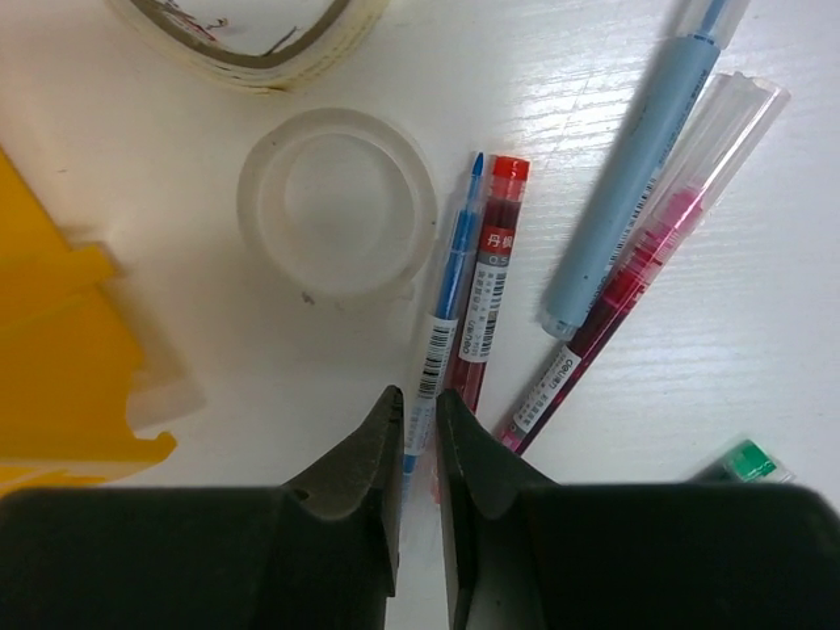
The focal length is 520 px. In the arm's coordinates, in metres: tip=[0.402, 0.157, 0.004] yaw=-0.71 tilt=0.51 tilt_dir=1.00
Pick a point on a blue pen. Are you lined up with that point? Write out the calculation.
Blue pen: at (710, 20)
Where the gripper would land: (421, 386)
Offset right in the image ≈ 0.071 m
Offset up in the image ≈ 0.098 m
Image right, in the arm's axes = (cos(yaw), sin(yaw)) = (cos(-0.71), sin(-0.71)) = (0.758, -0.652)
Image up, in the arm's axes = (-sin(yaw), cos(yaw)) = (0.652, 0.758)
Move = offset right × image right + offset up × image up = 0.071 × (0.758, -0.652) + 0.098 × (0.652, 0.758) = (0.118, 0.028) m
Goal = tip + move = (0.402, 0.157) + (0.118, 0.028) = (0.520, 0.185) m
Distance to move = √(0.118² + 0.028²) = 0.121 m
Lined up (within 0.02 m)? 0.121 ≥ 0.02, so no
